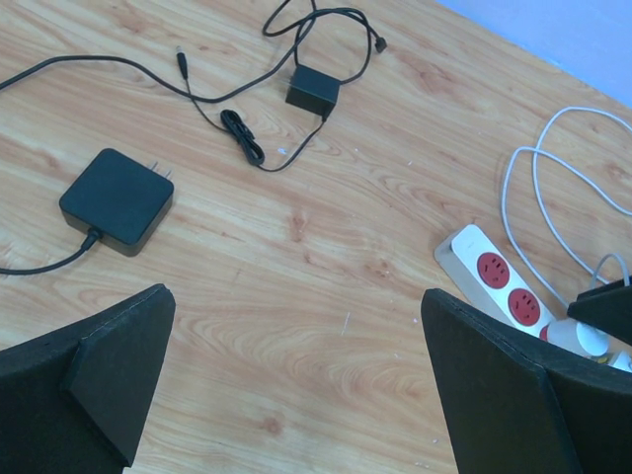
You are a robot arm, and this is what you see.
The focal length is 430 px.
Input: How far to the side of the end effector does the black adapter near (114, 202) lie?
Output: Left: 13.9 cm.
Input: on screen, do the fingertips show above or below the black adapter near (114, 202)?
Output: Below.
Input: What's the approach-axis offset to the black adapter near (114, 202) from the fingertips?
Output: 13.8 cm.
